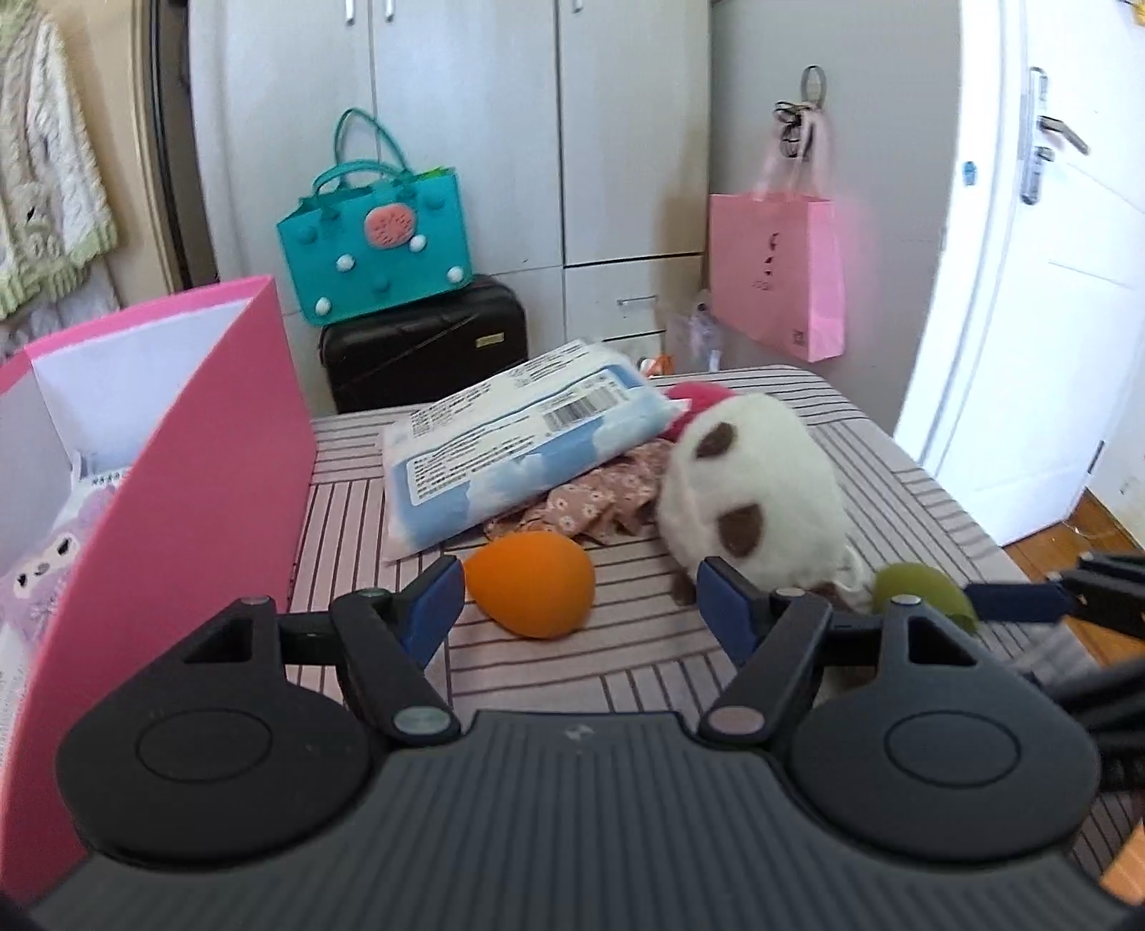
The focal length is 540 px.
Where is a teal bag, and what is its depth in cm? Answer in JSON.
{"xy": [387, 243], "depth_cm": 74.8}
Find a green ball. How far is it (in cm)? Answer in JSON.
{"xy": [920, 580], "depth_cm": 17.1}
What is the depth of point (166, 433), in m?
0.121
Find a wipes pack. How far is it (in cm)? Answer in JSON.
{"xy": [510, 437], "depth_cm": 24.0}
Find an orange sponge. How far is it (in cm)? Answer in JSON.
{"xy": [534, 583], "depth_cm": 18.6}
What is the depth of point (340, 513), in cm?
25.2
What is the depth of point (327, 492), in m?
0.266
